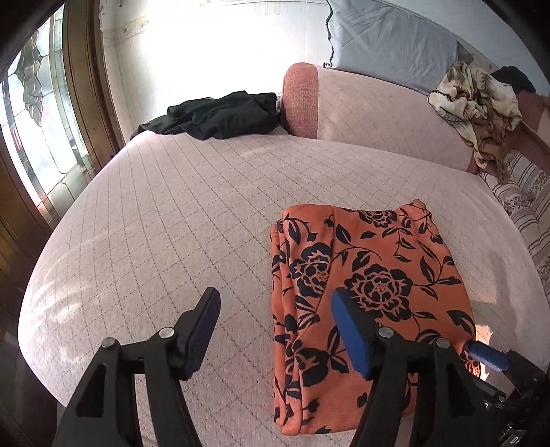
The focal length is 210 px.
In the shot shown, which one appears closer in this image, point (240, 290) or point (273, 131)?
point (240, 290)

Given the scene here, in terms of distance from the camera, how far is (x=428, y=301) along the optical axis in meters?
0.174

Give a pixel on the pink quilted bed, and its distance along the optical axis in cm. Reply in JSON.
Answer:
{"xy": [172, 224], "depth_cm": 30.4}

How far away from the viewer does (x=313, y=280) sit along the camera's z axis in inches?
7.76

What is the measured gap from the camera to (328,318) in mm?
169

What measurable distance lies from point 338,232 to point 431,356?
189 millimetres

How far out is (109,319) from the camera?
0.622ft

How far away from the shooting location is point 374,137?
0.533 meters

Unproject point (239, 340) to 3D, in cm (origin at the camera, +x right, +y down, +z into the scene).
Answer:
(-3.6, 10.6, 19.4)

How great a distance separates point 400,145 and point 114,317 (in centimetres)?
78.7

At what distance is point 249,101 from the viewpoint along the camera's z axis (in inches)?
19.11

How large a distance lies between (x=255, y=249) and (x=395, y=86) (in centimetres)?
68.7

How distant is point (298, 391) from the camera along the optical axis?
12.4 centimetres

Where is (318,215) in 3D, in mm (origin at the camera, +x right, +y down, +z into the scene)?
(52, -25, 246)

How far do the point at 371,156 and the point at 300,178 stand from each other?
0.243m

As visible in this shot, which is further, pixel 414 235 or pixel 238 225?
pixel 238 225

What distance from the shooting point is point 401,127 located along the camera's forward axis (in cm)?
49.8

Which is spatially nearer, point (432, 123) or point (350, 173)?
point (350, 173)
